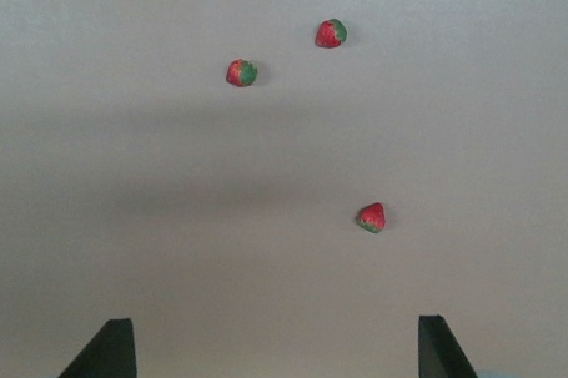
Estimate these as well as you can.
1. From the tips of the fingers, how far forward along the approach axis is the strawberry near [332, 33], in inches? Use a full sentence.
Looking down the gripper's axis, the fingertips are behind the strawberry near [332, 33] by 15.2 in.
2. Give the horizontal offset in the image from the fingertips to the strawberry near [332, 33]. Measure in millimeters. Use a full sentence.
The lateral shift required before the jaws line up with the strawberry near [332, 33] is 40 mm to the right.
